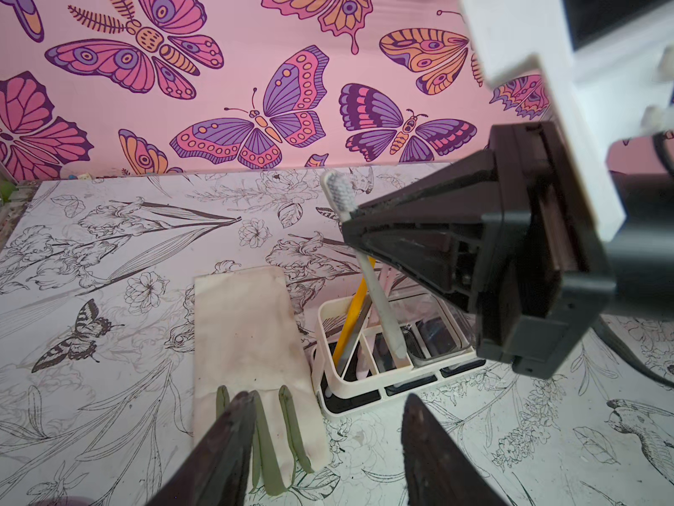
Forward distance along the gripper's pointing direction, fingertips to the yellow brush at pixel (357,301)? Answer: roughly 172 mm
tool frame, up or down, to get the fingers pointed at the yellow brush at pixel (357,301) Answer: down
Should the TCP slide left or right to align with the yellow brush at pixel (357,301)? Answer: right
